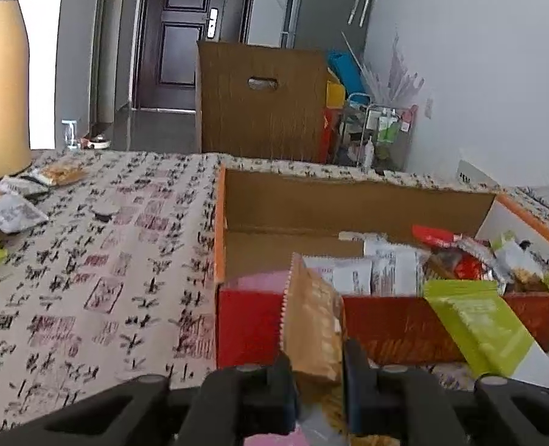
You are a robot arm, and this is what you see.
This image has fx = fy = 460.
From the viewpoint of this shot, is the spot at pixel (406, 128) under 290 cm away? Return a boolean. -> True
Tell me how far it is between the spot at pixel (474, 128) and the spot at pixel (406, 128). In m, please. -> 0.571 m.
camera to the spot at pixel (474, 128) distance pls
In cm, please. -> 158.3 cm.
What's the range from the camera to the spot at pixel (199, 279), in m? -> 0.389 m.
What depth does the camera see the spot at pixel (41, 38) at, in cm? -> 229.7 cm.
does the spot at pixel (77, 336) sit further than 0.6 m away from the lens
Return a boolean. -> False
